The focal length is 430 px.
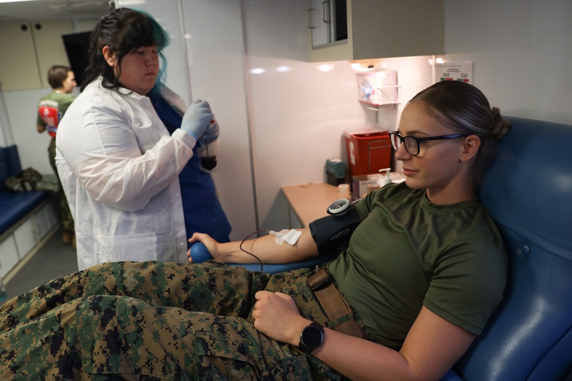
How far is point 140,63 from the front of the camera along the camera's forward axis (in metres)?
1.70

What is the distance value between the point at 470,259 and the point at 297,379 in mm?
532

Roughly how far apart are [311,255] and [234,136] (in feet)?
3.75

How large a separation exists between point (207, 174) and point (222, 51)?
77 centimetres

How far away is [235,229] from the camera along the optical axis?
8.93 ft

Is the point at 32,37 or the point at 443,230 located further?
the point at 32,37

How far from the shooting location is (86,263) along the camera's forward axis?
73.3 inches

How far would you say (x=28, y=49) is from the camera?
13.8 ft

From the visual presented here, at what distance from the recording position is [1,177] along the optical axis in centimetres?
407

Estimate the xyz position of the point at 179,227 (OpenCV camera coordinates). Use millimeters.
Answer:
(-445, 156, 1808)

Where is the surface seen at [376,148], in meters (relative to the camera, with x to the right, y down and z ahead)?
(0.51, -0.24, 2.43)

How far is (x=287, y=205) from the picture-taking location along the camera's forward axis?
8.96ft

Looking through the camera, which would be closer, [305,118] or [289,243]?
[289,243]

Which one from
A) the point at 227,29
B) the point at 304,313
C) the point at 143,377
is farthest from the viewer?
the point at 227,29

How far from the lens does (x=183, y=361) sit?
107 centimetres

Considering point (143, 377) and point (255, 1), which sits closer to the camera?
point (143, 377)

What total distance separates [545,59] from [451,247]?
24.9 inches

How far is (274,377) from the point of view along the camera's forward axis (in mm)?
1108

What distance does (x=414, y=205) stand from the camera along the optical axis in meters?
1.33

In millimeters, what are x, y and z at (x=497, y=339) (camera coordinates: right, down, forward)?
(504, 355, 1026)

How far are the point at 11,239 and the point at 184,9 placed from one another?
7.82ft

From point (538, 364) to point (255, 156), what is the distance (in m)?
1.90

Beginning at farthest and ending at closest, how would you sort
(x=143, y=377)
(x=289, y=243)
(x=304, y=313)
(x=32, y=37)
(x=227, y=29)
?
(x=32, y=37) → (x=227, y=29) → (x=289, y=243) → (x=304, y=313) → (x=143, y=377)
